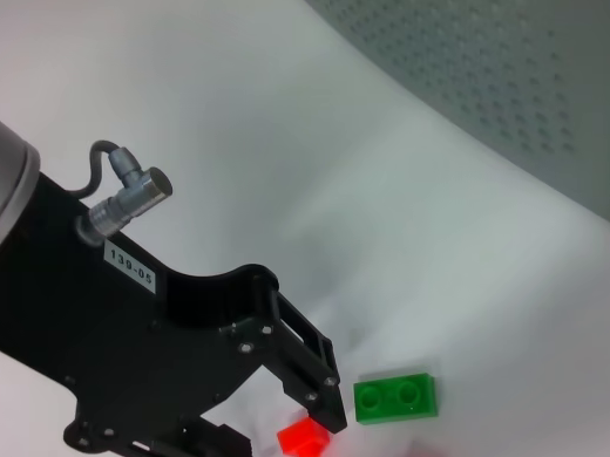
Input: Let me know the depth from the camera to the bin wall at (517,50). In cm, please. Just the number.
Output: 20.7
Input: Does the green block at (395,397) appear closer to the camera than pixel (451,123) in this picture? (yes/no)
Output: Yes.
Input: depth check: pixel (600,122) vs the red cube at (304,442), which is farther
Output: red cube at (304,442)
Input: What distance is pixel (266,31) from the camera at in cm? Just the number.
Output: 39.2
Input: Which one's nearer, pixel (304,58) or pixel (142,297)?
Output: pixel (142,297)
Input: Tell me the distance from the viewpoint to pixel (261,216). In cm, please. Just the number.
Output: 34.8
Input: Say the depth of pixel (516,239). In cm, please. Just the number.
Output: 29.1
